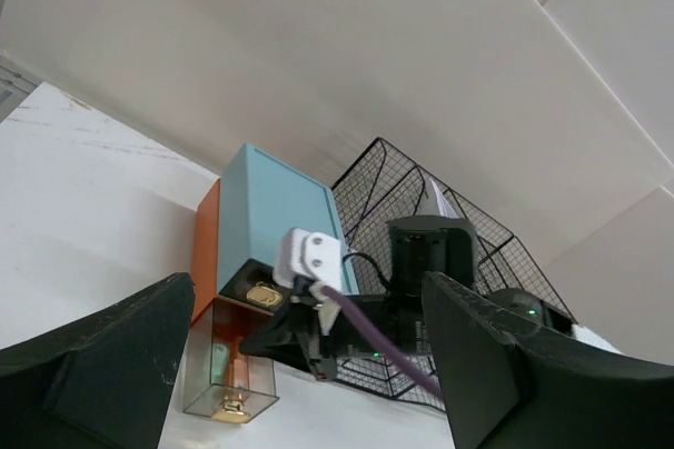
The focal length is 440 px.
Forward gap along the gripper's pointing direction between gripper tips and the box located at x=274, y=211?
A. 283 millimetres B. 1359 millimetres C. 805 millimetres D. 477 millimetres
A
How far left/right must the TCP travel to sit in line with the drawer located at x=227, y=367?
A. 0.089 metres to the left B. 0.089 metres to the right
A
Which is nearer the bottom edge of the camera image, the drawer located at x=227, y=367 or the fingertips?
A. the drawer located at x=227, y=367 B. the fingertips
A
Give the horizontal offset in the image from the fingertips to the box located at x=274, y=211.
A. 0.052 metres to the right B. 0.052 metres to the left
B
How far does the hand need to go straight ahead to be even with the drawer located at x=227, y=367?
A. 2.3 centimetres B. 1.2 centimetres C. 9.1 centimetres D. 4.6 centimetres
C
